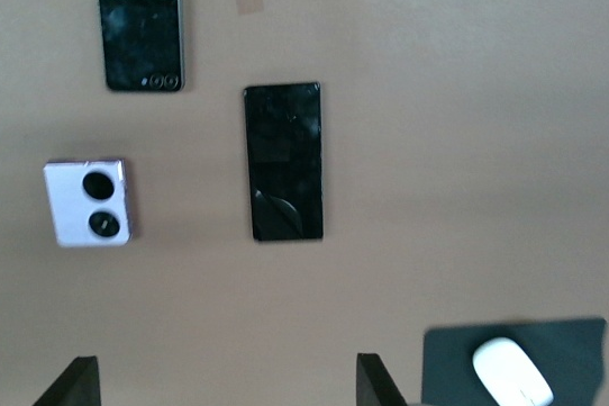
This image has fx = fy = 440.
distance from fingertips to the phone located at (x=282, y=114):
28.8 cm
